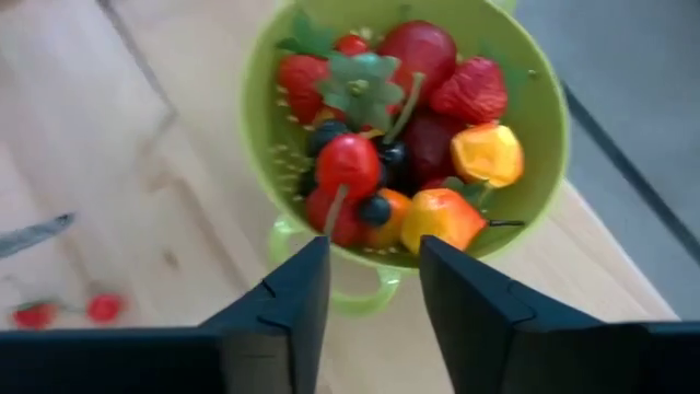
Which is closer: the red berry located at column 35, row 315, the red cherry located at column 353, row 45?
The red cherry
how wide is the strawberry located at column 470, row 99, more than 1 centimetre?
Yes
